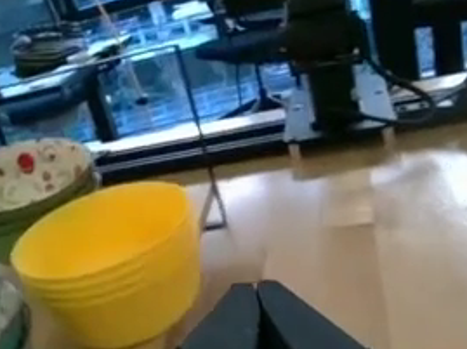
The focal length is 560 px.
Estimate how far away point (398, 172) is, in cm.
56.8
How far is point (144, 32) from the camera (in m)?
3.274
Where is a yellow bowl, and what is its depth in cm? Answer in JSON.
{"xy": [108, 230], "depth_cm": 40.0}
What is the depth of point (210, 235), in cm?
55.6
